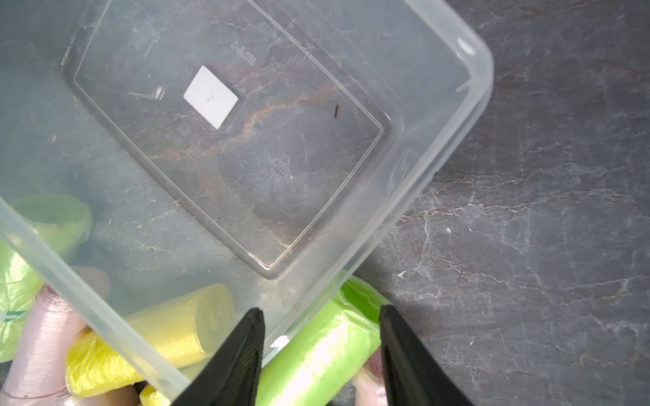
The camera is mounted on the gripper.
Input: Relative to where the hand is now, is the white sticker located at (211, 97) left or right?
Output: My answer: left.
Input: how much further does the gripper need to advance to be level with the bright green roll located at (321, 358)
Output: About 31 mm along the axis.
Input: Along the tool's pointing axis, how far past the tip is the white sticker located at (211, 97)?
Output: Around 142 mm to go.
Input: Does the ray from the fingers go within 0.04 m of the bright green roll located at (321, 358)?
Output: no
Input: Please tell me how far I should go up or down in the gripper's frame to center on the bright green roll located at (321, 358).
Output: The gripper should go 74 mm down.
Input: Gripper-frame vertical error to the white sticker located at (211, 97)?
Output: The gripper should go 72 mm up.
